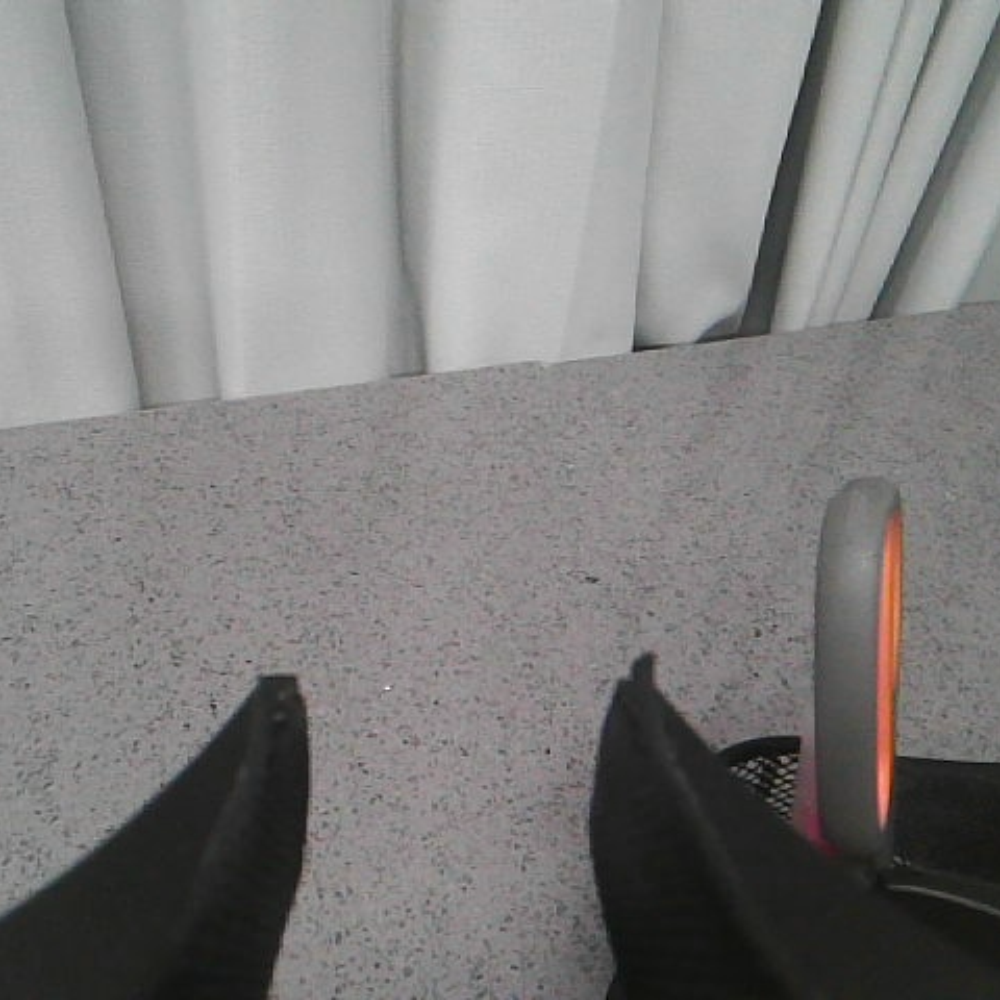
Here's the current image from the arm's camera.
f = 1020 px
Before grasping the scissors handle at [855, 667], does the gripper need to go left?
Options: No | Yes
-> No
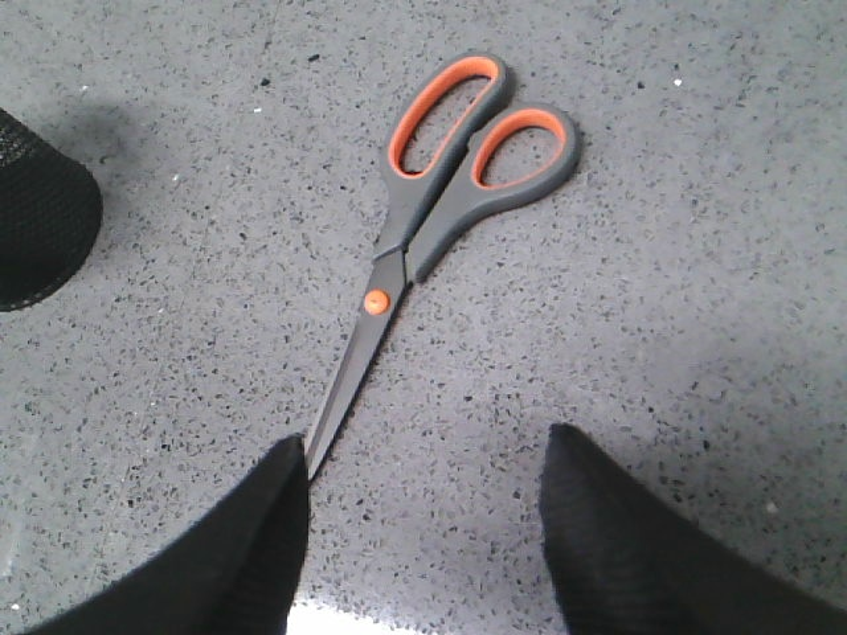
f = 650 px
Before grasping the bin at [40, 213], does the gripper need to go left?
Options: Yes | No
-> Yes
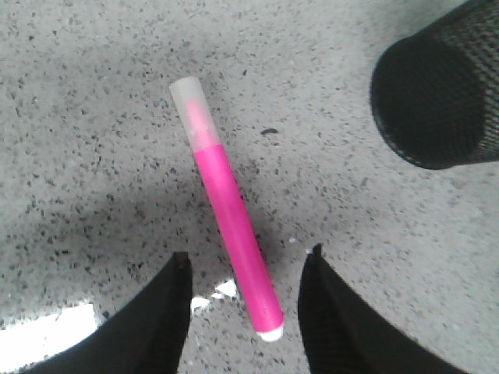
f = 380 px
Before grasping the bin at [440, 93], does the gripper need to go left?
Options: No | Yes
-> No
